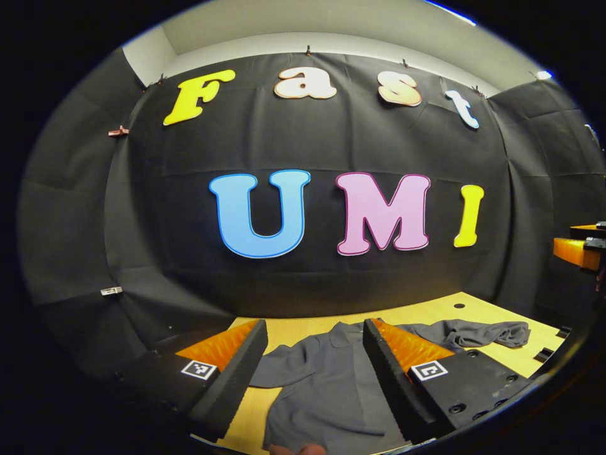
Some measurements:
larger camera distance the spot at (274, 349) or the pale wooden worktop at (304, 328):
The pale wooden worktop at (304, 328).
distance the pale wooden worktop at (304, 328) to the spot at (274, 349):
170 mm.
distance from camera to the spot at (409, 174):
618 mm.
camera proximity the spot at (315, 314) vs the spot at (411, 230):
The spot at (411, 230).
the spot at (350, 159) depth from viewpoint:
624 mm.
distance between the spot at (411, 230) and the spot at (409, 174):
228 mm.
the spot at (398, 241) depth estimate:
656 mm.
